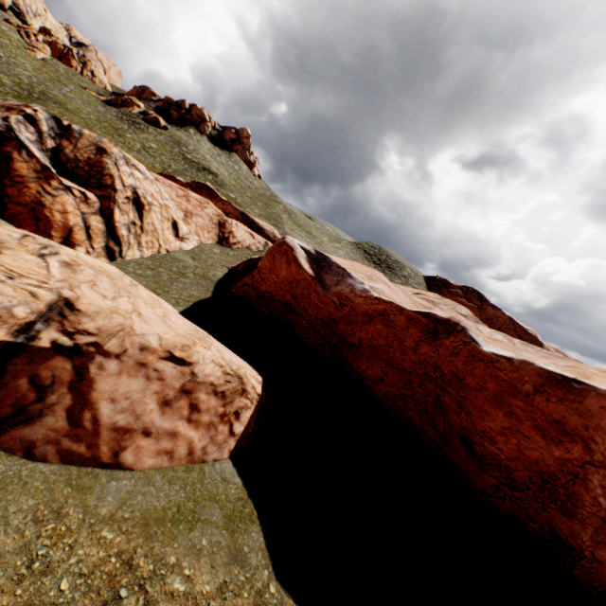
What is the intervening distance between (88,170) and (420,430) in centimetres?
2382

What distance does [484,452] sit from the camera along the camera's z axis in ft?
43.2

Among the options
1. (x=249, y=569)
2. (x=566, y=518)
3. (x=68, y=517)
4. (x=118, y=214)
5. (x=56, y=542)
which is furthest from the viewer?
(x=118, y=214)

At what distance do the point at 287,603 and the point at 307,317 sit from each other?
13128mm

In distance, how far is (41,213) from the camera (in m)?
15.3

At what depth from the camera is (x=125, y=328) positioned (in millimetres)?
10117

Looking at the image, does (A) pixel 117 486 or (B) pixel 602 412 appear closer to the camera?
(A) pixel 117 486

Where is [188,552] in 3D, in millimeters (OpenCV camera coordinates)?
(-2936, 6420, 7797)

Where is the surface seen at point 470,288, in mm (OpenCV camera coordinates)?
(31318, -2750, 56781)

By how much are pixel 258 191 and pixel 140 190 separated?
141 ft

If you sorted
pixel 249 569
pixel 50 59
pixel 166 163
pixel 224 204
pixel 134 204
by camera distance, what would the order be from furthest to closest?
1. pixel 50 59
2. pixel 166 163
3. pixel 224 204
4. pixel 134 204
5. pixel 249 569

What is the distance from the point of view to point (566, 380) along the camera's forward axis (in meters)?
10.9

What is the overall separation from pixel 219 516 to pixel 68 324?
7.29m

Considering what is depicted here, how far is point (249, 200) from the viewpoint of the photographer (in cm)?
5081

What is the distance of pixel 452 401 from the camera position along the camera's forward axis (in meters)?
14.0

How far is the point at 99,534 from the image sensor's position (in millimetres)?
7316

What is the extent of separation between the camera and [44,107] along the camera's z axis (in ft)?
115

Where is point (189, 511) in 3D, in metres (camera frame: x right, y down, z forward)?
(-3.22, 5.94, 8.62)

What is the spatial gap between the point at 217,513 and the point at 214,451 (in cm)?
192

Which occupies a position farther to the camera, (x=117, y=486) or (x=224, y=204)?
(x=224, y=204)

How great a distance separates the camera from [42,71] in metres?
47.4

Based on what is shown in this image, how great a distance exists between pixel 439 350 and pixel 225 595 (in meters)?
11.6

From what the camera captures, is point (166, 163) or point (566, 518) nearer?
point (566, 518)
